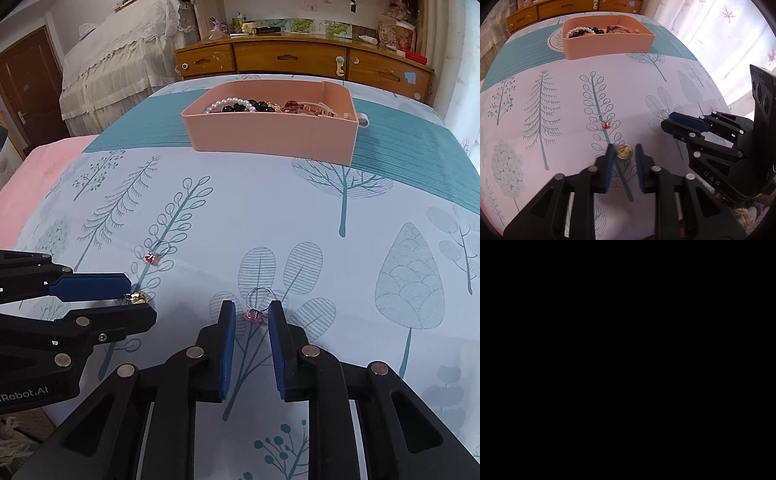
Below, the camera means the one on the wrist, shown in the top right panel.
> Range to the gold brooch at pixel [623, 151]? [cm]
13.6
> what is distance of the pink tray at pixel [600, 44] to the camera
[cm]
18.0
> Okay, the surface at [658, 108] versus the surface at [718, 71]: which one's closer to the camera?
surface at [658, 108]
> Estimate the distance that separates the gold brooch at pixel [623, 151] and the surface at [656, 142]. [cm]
5.1
